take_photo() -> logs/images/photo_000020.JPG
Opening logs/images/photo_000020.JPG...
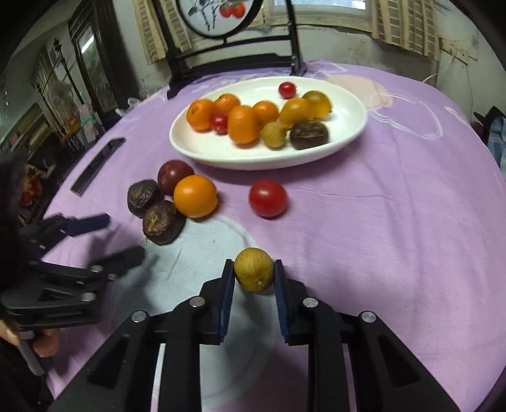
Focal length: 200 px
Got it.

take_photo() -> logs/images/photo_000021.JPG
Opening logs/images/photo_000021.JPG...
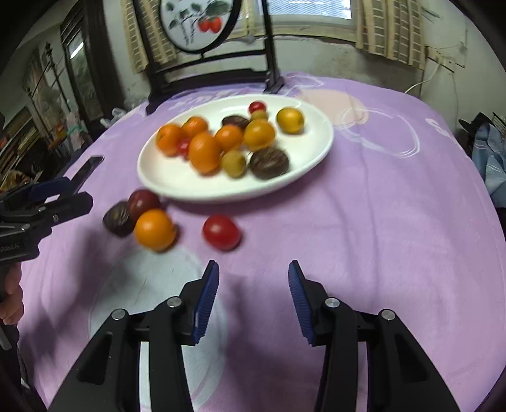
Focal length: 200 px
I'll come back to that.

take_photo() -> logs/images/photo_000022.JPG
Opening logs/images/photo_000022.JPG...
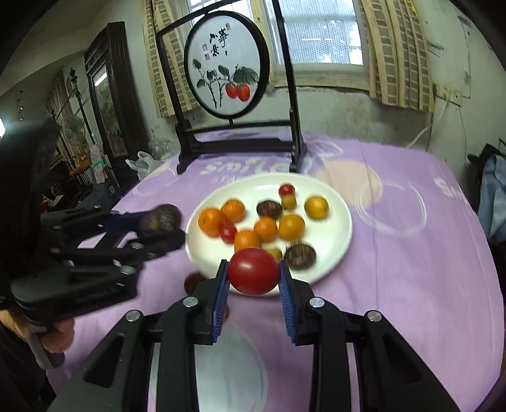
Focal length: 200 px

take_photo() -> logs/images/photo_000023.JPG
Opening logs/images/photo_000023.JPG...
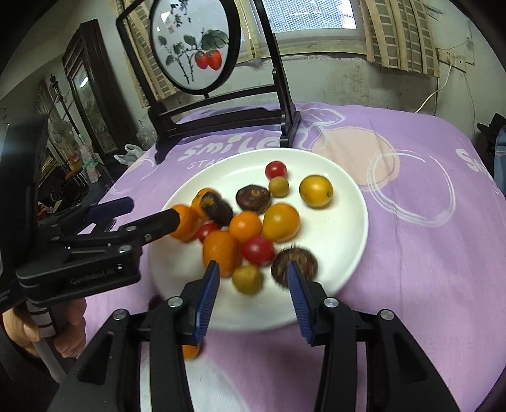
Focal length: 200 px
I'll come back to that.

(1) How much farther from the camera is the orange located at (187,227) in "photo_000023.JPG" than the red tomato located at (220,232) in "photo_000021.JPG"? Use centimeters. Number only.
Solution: 7
